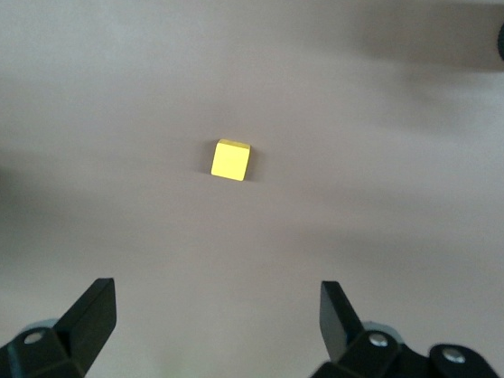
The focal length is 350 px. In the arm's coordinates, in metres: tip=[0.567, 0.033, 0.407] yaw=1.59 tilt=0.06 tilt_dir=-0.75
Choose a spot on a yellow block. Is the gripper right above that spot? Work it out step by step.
Yellow block: pixel (233, 154)
Where the gripper would land: (245, 163)
Offset right in the image ≈ -0.018 m
Offset up in the image ≈ 0.014 m
Image right, in the arm's axes = (cos(yaw), sin(yaw)) = (cos(1.59), sin(1.59)) = (-0.019, 1.000)
Image up, in the arm's axes = (-sin(yaw), cos(yaw)) = (-1.000, -0.019)
Move = offset right · image right + offset up · image up = -0.018 · (-0.019, 1.000) + 0.014 · (-1.000, -0.019) = (-0.014, -0.018) m
Target = tip + move = (0.567, 0.033) + (-0.014, -0.018) = (0.553, 0.015) m
Length of the move = √((-0.014)² + (-0.018)²) = 0.023 m
Lined up (within 0.02 m)? 0.023 ≥ 0.02, so no
